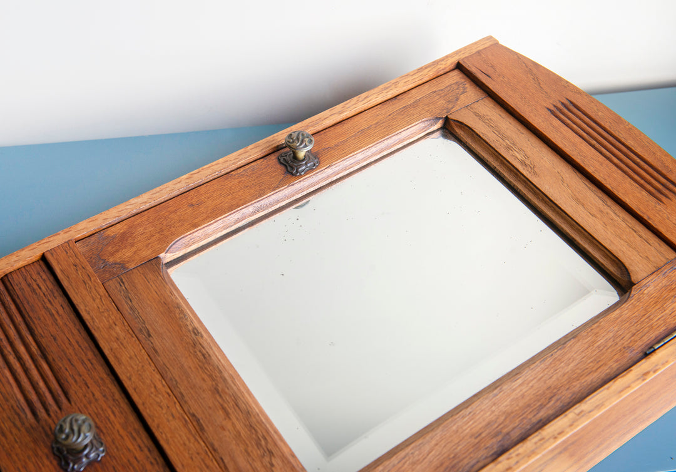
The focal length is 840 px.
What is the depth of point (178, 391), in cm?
49.0
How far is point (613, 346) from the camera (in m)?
0.52
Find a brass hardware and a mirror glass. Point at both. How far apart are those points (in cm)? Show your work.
Brass hardware: pixel (76, 442), depth ≈ 45.3 cm
Mirror glass: pixel (388, 300), depth ≈ 55.3 cm
Gap across the image ≈ 18.7 cm
Depth gap = 55.3 - 45.3 = 10.0 cm
Total distance = √(gap across the image² + depth gap²) = √(18.7² + 10.0²) = 21.2 cm
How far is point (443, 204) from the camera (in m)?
0.60
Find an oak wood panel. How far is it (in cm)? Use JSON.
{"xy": [273, 178], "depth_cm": 57.2}
